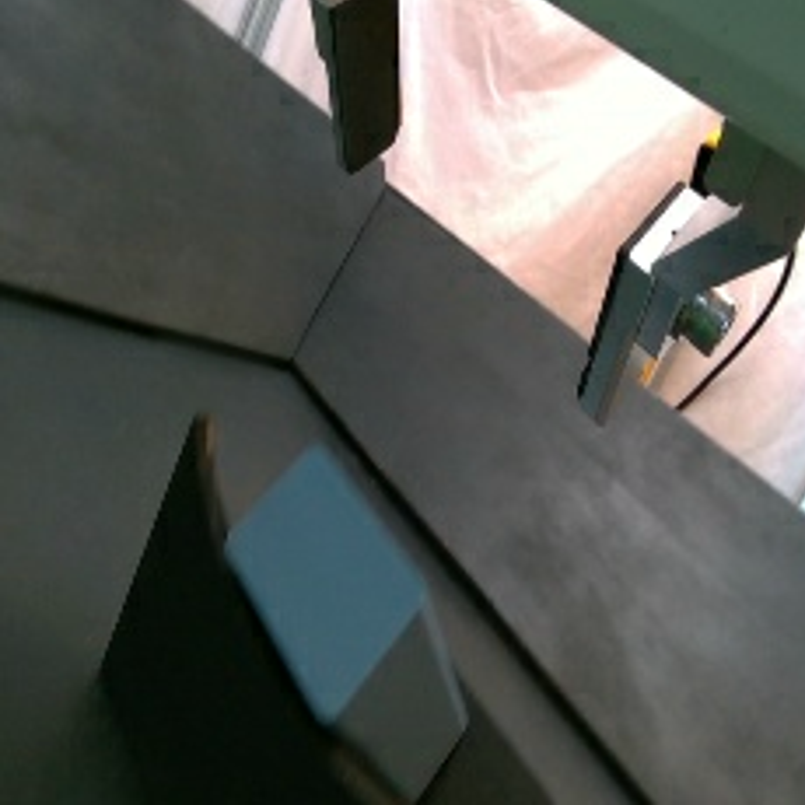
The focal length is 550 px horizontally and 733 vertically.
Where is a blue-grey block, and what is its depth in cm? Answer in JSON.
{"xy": [348, 614], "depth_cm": 13.2}
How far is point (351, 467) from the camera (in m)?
0.41
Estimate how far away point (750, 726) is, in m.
0.30
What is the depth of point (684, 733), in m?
0.30
